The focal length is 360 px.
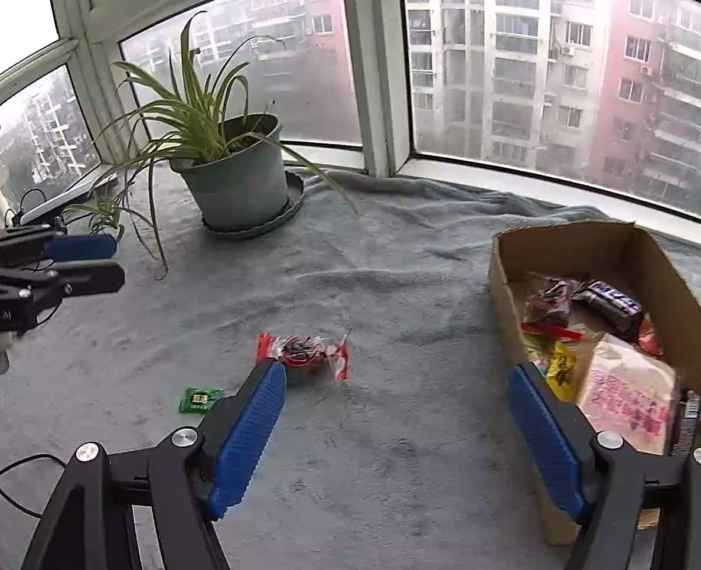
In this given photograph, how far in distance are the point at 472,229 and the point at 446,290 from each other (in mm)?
98

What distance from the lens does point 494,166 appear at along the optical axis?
0.43 meters

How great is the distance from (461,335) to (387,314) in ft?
0.23

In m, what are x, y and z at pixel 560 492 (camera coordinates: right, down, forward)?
(0.046, 0.048, 0.063)

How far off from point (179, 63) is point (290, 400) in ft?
2.17

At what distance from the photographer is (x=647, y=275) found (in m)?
0.26

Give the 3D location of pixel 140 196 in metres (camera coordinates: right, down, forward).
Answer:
(-0.410, -0.162, 0.605)

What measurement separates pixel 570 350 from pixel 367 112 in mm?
340

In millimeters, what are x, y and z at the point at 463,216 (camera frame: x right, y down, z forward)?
(132, -81, 409)

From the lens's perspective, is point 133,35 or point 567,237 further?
point 133,35

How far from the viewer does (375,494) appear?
0.22m

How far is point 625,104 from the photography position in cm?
28.5

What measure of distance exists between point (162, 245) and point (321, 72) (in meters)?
0.33

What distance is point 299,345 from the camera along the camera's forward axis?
28.9cm

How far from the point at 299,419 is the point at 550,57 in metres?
0.44

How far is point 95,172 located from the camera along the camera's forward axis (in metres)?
0.73

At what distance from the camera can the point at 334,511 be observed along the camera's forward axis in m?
0.22

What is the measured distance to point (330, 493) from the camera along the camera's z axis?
22.8cm

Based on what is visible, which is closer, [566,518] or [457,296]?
[566,518]

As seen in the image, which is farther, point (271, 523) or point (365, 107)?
point (365, 107)

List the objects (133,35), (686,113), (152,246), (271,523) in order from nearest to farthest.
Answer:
(271,523) → (686,113) → (152,246) → (133,35)

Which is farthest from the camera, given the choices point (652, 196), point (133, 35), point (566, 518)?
point (133, 35)

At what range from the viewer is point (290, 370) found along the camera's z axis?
11.10 inches
